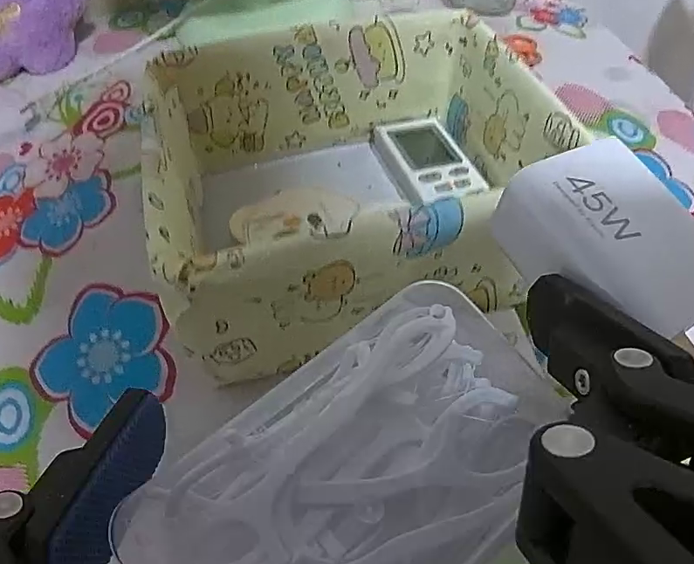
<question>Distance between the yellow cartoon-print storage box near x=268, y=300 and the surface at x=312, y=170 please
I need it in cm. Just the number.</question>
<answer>15</answer>
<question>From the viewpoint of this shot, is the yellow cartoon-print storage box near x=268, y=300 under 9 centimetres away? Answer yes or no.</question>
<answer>No</answer>
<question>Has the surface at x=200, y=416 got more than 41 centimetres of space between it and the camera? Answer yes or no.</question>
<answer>No</answer>
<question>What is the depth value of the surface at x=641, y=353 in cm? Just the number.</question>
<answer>8</answer>
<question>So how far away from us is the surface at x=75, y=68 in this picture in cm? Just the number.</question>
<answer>44</answer>
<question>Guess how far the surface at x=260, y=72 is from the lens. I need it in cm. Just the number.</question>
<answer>28</answer>
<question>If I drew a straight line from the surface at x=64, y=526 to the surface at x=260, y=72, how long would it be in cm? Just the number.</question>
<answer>26</answer>
